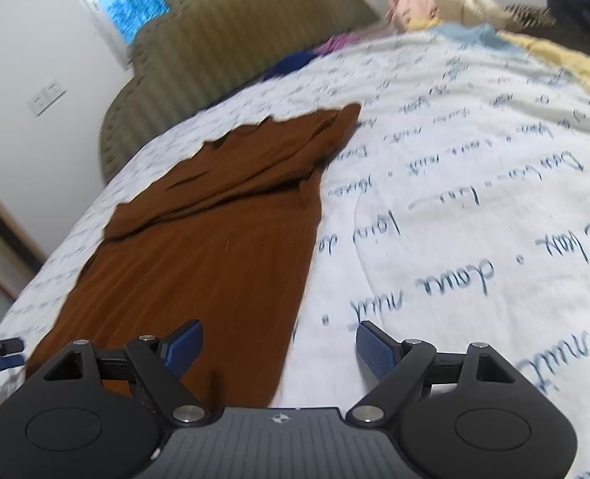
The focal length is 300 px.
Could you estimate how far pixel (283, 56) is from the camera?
About 1492 millimetres.
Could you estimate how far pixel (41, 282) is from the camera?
About 496 millimetres.
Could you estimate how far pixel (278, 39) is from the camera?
About 1438 millimetres.
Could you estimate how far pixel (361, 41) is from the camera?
About 1057 millimetres.
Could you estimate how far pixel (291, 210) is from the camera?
About 285 millimetres.
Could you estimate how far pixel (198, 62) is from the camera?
About 1232 millimetres.
